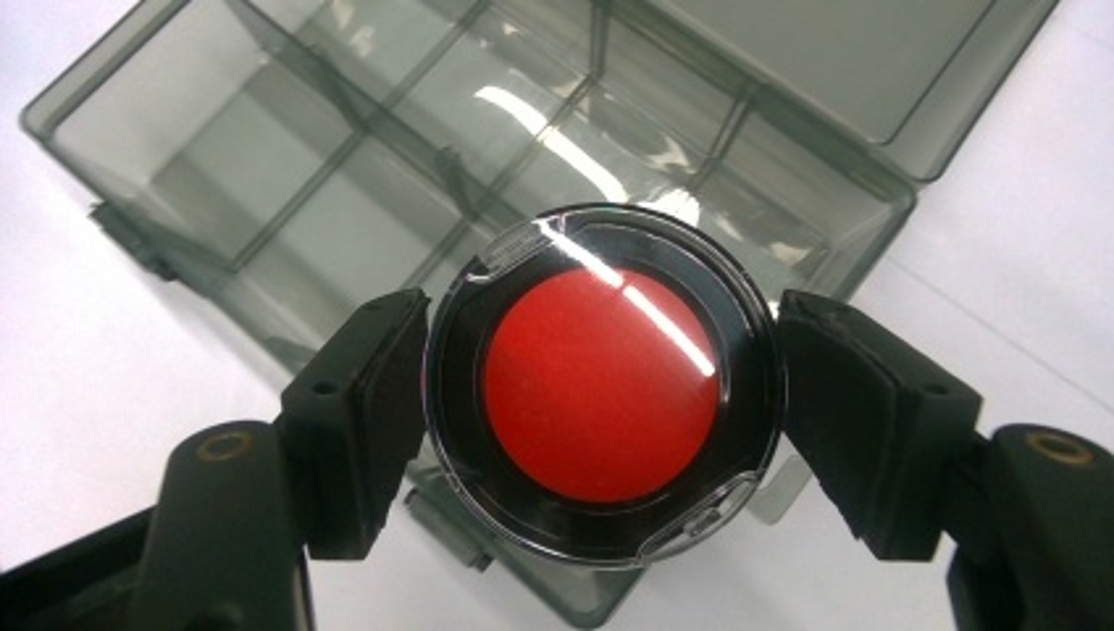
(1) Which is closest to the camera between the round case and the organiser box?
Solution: round case
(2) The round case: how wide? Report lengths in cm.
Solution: 5.4
